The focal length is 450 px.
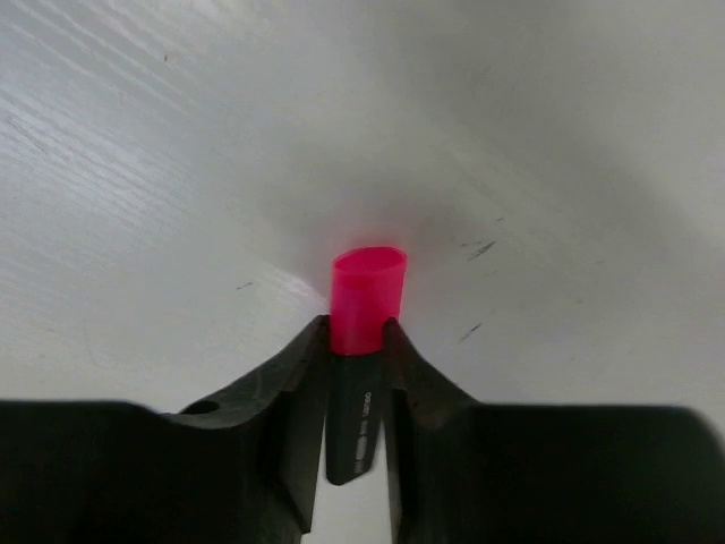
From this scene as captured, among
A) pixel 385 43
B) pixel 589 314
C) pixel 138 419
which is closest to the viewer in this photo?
pixel 138 419

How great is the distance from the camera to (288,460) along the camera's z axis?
3.20 inches

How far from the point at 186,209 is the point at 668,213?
159mm

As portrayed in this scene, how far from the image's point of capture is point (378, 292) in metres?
0.138

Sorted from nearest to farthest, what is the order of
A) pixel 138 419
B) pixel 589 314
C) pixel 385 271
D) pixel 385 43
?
pixel 138 419, pixel 385 43, pixel 385 271, pixel 589 314

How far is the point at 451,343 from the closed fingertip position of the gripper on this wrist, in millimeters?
45

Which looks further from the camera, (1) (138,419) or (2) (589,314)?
(2) (589,314)

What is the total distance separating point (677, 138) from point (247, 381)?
5.68 inches

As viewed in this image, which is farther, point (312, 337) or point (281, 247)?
point (281, 247)

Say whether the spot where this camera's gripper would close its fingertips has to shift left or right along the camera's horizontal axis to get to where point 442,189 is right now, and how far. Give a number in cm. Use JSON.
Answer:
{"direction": "right", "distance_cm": 2.8}

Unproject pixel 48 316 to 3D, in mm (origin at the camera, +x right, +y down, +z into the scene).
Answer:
(-110, 16, 149)

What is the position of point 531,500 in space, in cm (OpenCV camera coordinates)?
(1.1, 1.6, 3.0)

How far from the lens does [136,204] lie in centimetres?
13.1

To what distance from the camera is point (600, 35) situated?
0.119 m

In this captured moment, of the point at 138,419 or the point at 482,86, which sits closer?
the point at 138,419

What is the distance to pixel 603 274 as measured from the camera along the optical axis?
0.163m

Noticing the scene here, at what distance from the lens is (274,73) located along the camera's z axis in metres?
0.116

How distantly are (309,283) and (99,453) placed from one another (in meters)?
0.120

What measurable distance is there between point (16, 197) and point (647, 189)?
19.5 cm

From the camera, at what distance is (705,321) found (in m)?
0.181

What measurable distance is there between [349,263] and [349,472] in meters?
0.077

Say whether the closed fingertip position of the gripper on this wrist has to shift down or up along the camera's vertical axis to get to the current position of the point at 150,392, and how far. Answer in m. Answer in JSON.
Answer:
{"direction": "down", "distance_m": 0.029}

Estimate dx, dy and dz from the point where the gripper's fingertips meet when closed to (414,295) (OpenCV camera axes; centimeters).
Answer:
(2.1, -1.0, 1.0)

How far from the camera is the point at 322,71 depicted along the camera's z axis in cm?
11.7

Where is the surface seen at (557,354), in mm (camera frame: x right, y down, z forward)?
(76, 35, 182)

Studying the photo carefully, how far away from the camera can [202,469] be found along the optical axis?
0.163 ft

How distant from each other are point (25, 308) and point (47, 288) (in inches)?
0.49
